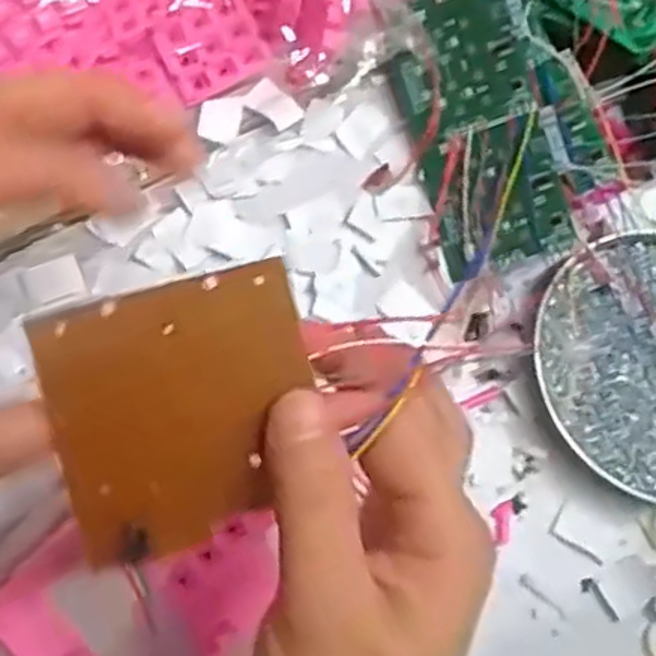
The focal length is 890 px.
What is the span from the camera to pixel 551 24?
1.549ft

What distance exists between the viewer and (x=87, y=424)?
0.243 metres

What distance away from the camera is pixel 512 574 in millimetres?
434

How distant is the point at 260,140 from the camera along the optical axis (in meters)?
0.471

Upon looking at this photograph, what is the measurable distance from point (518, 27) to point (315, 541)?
315 mm

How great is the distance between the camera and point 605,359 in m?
0.452

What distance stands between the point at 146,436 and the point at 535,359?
25.6 centimetres

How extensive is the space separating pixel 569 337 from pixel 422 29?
17.9 cm

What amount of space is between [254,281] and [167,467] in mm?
57

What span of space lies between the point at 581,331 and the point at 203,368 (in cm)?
26.6

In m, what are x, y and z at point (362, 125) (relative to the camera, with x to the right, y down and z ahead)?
(0.019, -0.111, 0.481)

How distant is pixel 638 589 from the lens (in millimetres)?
436

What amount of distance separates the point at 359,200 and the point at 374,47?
82 millimetres

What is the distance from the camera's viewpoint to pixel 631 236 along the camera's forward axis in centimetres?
46.1

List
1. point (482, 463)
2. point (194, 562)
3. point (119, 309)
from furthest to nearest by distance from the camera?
point (482, 463) → point (194, 562) → point (119, 309)

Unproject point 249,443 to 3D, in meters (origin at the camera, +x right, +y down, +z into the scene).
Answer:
(-0.022, 0.032, 0.250)

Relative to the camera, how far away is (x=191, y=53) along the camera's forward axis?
0.447m

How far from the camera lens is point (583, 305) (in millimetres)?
457

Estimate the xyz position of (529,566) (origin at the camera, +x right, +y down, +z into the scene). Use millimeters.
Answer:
(96, 113, 435)

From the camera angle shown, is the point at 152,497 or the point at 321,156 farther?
the point at 321,156

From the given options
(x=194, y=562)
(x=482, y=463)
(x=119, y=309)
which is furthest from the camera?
(x=482, y=463)

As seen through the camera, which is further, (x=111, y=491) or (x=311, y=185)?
(x=311, y=185)
